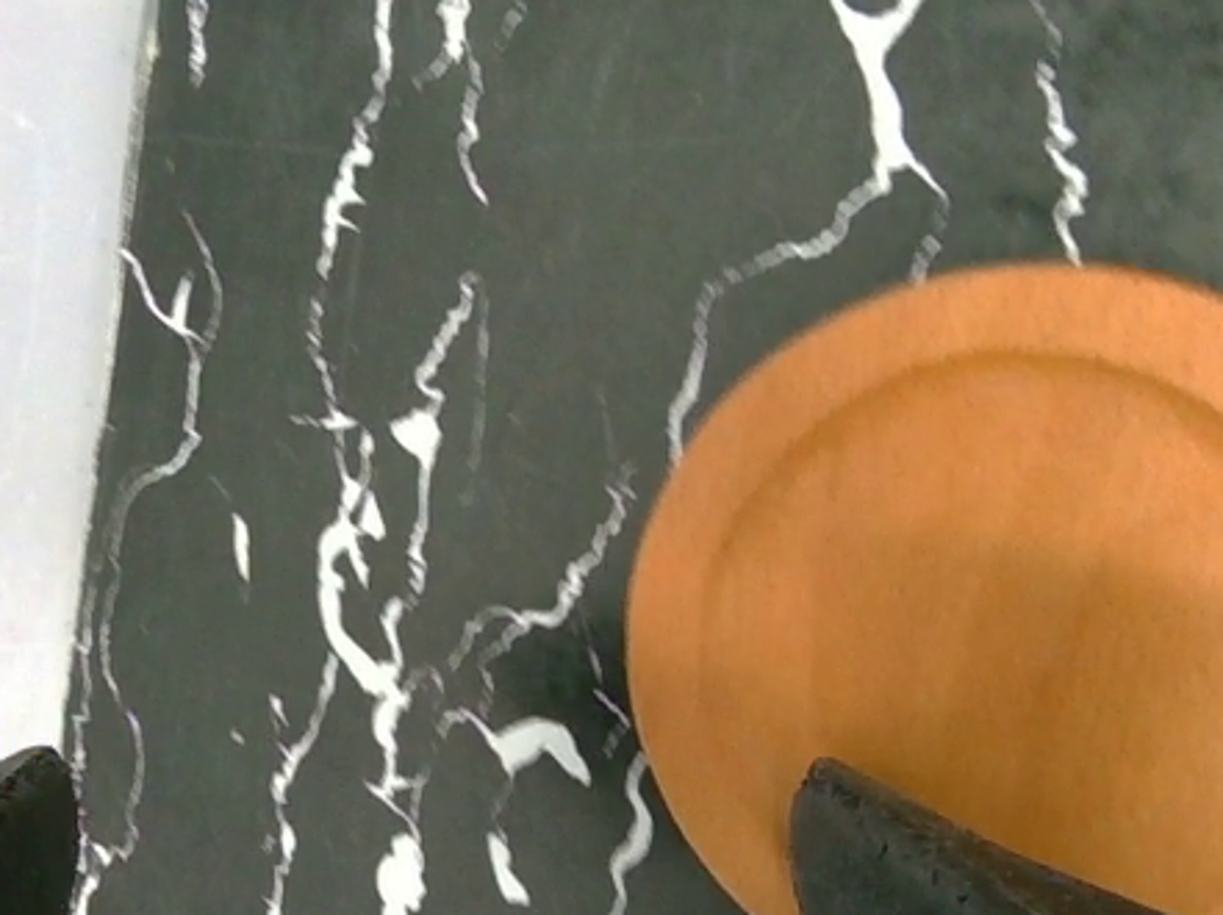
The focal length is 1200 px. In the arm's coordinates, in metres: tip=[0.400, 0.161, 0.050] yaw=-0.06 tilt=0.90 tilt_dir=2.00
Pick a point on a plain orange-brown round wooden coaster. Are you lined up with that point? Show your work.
Plain orange-brown round wooden coaster: at (1055, 569)
Spot straight below the gripper: (545, 734)
Offset right in the image: about 0.066 m
Offset up in the image: about 0.027 m
Image right, in the arm's axes = (cos(yaw), sin(yaw)) = (cos(-0.06), sin(-0.06)) = (0.998, -0.060)
Image up, in the arm's axes = (-sin(yaw), cos(yaw)) = (0.060, 0.998)
Move = offset right * image right + offset up * image up = 0.066 * (0.998, -0.060) + 0.027 * (0.060, 0.998) = (0.067, 0.023) m
New position = tip + move = (0.400, 0.161) + (0.067, 0.023) = (0.467, 0.184) m
Distance to move = sqrt(0.067^2 + 0.023^2) = 0.071 m
Lined up (within 0.02 m)? 0.071 >= 0.02, so no
